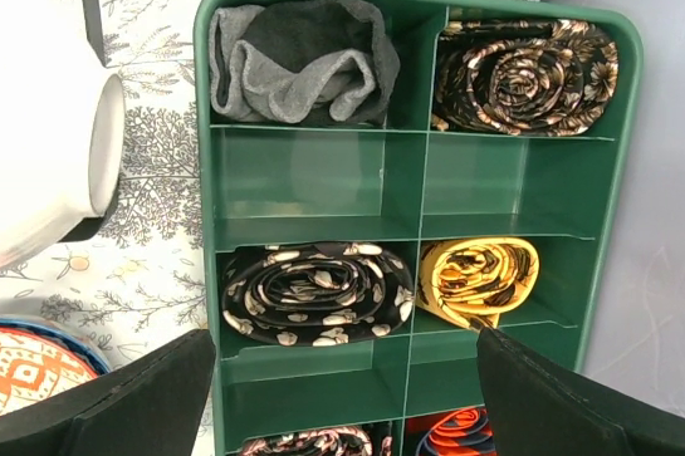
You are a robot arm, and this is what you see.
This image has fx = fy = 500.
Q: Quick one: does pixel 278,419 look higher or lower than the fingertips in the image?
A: lower
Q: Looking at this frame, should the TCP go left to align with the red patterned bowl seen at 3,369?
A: yes
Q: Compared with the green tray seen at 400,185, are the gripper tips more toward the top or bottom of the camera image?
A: bottom
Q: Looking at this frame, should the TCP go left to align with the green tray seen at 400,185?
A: no
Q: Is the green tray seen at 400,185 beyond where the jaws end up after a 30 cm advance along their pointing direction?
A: no
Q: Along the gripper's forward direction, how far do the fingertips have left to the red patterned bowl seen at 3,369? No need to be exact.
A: 0.06 m
